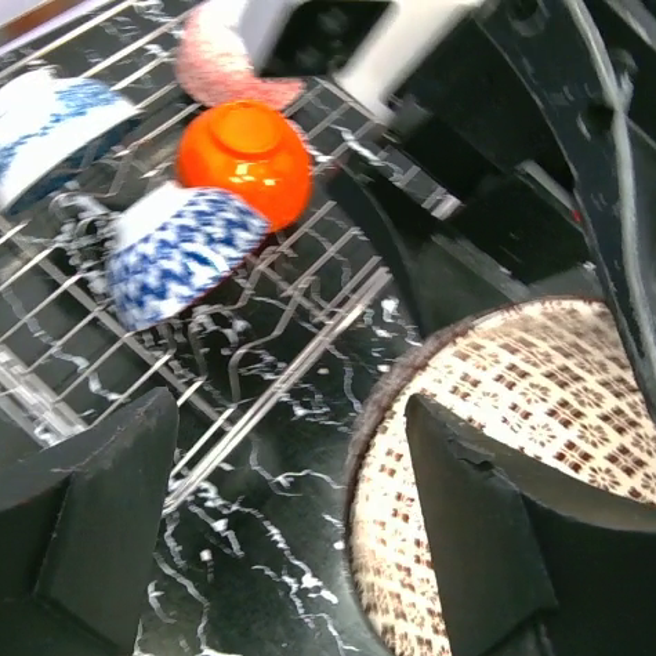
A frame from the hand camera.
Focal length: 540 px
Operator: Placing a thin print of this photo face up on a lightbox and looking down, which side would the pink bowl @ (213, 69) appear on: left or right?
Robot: left
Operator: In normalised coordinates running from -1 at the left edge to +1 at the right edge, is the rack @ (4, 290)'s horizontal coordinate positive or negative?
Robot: negative
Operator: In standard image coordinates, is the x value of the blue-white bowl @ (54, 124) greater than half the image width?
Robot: no
